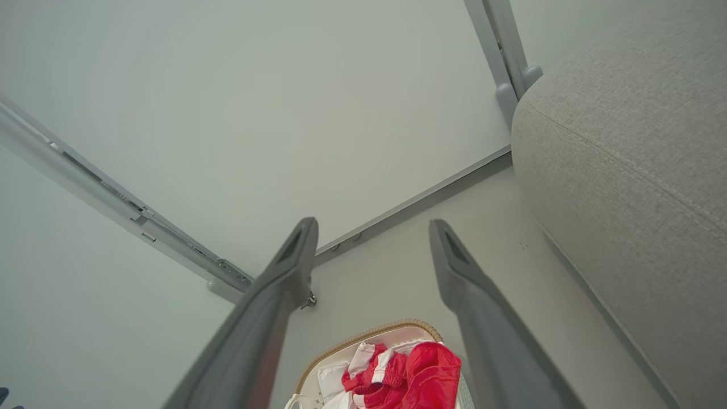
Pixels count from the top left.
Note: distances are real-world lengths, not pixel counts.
[INFO] Distance (point (462,151), point (157,243)): 0.851 m
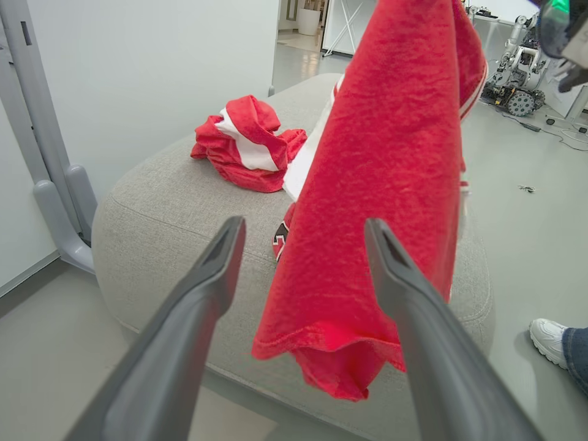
[INFO] Distance (point (362,209), point (138,70)): 0.711 m
